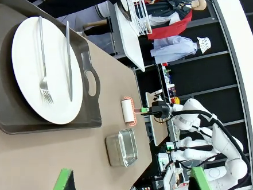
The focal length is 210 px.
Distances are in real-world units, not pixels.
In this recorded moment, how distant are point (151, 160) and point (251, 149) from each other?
3.75m

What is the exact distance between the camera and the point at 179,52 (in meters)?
3.05

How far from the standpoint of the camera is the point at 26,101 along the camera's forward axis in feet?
1.22

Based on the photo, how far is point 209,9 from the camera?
4.47 metres

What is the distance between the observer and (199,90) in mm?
4705

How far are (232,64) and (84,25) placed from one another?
11.348 feet

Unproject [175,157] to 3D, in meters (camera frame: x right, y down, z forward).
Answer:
(0.539, 0.684, 2.182)

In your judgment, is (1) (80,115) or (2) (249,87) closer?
(1) (80,115)

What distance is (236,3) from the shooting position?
160.64 inches

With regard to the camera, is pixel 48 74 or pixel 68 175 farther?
pixel 48 74

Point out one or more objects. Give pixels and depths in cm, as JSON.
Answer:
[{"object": "plate", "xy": [49, 68], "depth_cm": 45.5}]

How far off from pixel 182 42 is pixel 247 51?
2024 mm

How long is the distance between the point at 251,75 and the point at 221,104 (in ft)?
3.24

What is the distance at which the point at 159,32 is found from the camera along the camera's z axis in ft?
8.56

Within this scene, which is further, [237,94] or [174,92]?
[174,92]

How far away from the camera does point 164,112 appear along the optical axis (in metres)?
1.03

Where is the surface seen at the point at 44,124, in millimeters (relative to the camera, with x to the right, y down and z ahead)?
(-173, 59, 412)

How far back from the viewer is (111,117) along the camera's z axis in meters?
0.79
